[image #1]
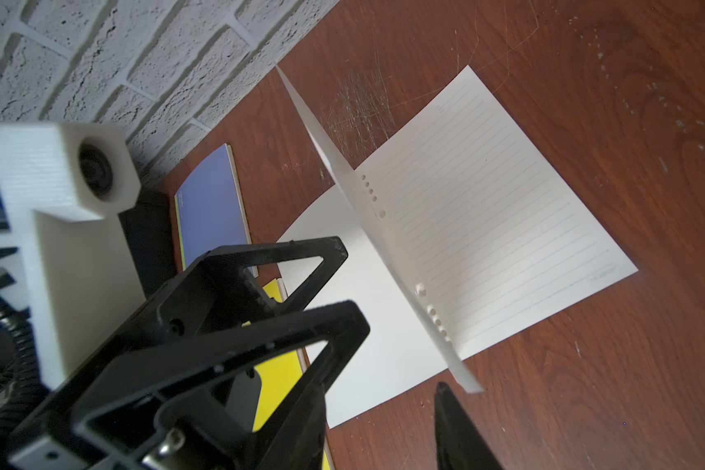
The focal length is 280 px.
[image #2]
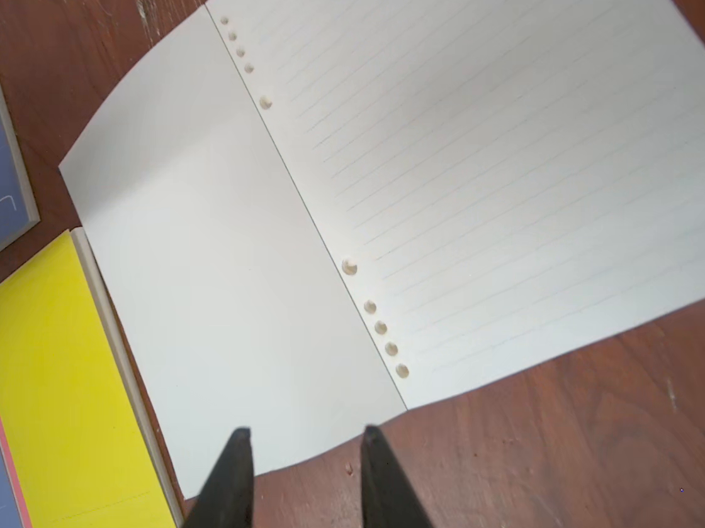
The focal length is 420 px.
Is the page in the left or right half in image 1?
Right.
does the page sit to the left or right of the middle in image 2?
Left.
